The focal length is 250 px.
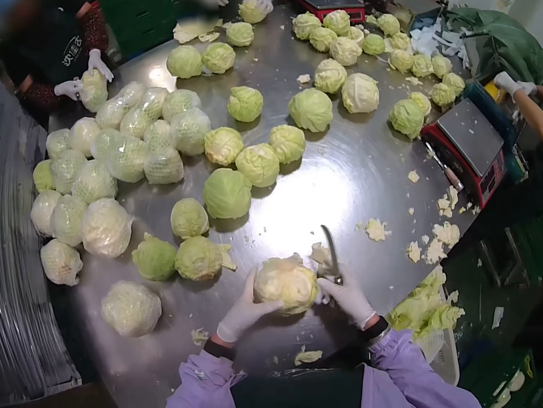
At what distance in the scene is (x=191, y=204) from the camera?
54.6cm

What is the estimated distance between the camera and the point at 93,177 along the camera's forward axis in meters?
0.533

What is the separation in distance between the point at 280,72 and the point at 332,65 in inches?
7.81

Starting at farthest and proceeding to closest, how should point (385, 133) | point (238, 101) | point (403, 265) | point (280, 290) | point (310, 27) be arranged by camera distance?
point (310, 27), point (385, 133), point (238, 101), point (403, 265), point (280, 290)

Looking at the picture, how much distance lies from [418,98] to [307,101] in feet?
1.304

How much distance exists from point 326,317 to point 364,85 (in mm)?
622

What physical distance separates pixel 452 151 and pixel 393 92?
32.8 centimetres

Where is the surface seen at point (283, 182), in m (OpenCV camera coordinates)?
(0.032, -0.054, 0.651)

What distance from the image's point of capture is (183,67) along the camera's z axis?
710 millimetres

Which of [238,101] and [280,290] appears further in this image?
[238,101]

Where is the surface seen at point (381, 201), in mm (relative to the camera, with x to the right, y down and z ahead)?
(291, -5, 624)

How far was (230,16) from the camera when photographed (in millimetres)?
905

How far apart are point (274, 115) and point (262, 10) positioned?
564 mm

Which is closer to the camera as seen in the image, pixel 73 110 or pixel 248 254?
pixel 248 254

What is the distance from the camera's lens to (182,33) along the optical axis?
0.844 m

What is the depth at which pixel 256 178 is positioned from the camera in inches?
22.67

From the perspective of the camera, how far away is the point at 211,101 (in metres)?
0.752

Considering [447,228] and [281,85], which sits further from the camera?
[281,85]

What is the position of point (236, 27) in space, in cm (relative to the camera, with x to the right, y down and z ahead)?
(-13.0, -66.5, 77.2)

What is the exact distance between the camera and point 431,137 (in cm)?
66.8

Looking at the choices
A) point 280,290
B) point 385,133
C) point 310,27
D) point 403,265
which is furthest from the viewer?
point 310,27

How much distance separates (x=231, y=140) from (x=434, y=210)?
595 millimetres

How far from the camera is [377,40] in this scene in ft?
2.585
